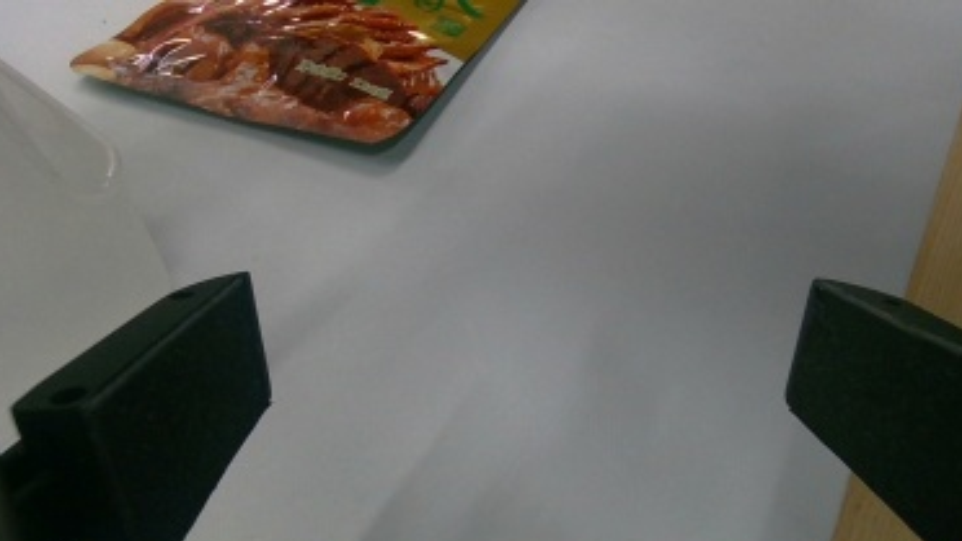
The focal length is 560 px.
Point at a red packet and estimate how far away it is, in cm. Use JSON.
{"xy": [290, 66], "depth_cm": 24.0}
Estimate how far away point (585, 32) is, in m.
0.282
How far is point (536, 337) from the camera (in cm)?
17.0
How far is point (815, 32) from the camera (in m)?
0.284
